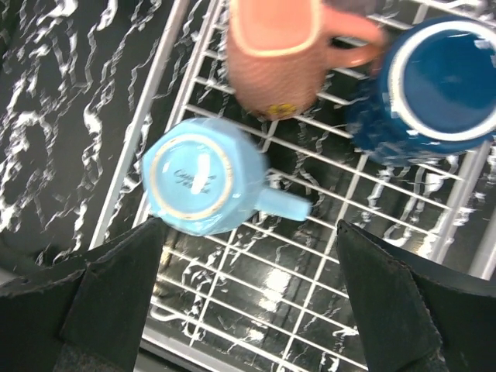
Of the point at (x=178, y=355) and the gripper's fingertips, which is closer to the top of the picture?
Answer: the gripper's fingertips
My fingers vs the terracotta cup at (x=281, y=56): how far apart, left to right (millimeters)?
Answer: 19 right
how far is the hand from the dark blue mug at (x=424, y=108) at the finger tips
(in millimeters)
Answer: 127
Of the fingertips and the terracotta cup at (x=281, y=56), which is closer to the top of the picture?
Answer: the terracotta cup at (x=281, y=56)
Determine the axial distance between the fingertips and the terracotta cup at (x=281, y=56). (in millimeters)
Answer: 83
